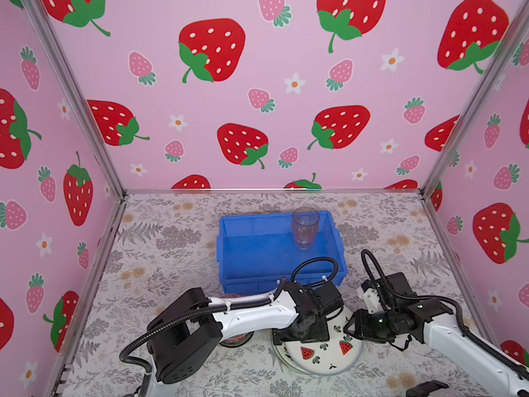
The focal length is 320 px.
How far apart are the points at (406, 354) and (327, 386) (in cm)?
23.6
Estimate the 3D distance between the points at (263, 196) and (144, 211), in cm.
44.4
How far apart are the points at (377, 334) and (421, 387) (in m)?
0.130
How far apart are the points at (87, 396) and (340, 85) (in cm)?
108.5
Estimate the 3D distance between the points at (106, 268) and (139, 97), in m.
0.544
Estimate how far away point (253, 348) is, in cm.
87.2
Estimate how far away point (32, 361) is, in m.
0.791
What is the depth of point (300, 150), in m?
1.143
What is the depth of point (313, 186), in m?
1.259
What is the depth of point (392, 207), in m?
1.201
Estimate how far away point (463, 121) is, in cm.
102.3
